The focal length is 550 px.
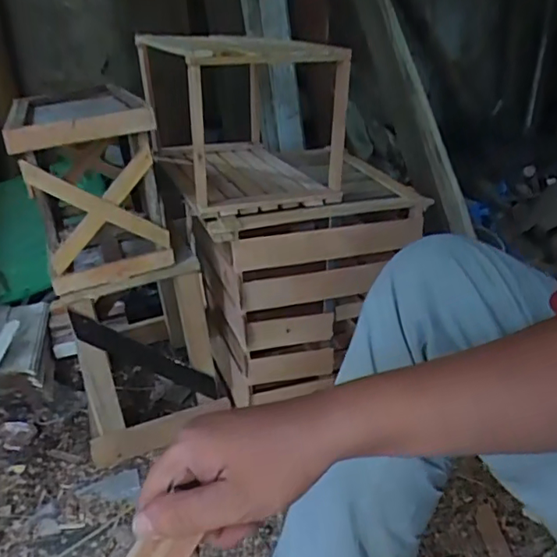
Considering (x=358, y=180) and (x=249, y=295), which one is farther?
(x=358, y=180)

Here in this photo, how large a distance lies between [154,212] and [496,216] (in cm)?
141.7

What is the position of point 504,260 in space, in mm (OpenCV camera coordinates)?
(207, -16, 504)

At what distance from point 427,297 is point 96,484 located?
72.2 cm

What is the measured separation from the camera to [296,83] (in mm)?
1445

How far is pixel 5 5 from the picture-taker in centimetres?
135.5

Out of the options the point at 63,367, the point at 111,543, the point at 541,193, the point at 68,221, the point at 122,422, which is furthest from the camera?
the point at 541,193

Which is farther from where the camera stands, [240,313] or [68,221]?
[68,221]

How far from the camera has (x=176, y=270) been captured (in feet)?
3.004

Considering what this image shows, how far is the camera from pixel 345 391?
0.361 meters

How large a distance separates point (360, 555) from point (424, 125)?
43.01 inches

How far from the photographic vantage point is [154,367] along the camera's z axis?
968mm

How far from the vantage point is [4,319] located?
1246mm

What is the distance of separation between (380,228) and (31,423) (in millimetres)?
794

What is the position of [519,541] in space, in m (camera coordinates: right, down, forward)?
(0.351, 0.383, 0.801)

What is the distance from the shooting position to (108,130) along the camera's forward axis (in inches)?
30.05

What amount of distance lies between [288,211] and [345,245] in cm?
11.6

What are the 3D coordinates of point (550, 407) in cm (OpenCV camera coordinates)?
(17.7, 8.4, 35.9)

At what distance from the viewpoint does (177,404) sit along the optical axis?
1.120 m

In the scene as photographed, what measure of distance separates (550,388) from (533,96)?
7.875 ft

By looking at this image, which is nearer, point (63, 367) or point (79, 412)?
point (79, 412)

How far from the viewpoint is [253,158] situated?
110.5 centimetres

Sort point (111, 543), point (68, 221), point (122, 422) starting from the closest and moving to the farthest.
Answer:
1. point (111, 543)
2. point (122, 422)
3. point (68, 221)
